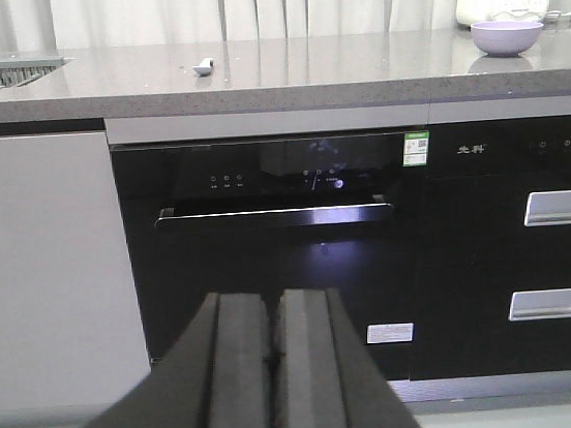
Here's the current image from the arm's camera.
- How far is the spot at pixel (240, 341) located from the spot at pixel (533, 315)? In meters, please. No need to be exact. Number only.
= 1.22
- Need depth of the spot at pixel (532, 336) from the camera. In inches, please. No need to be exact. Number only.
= 47
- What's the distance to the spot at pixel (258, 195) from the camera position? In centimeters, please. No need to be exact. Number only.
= 97
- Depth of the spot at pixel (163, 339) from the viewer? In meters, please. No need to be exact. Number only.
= 1.10
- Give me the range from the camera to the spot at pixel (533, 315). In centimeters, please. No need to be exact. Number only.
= 116
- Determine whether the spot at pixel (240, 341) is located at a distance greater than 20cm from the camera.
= No
